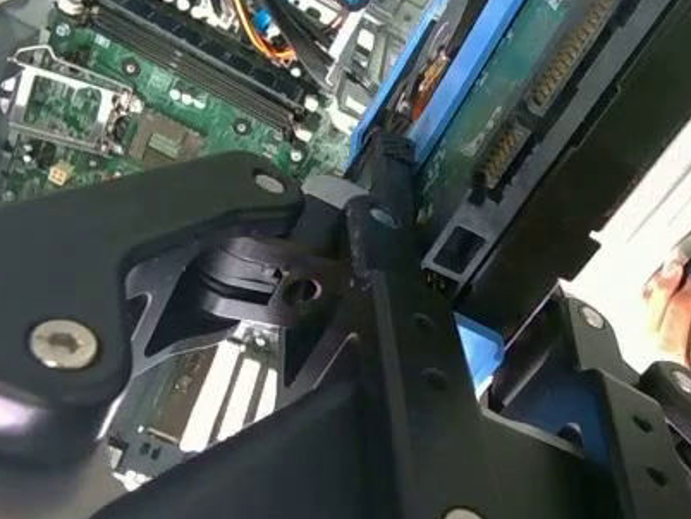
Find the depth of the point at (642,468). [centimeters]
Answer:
8.0 centimeters
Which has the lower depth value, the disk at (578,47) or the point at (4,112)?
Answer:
the disk at (578,47)
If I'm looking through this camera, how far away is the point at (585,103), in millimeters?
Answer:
107 millimeters
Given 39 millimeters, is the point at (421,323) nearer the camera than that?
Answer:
nope
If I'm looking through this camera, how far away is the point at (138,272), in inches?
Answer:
3.4 inches
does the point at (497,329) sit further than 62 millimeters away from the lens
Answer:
yep
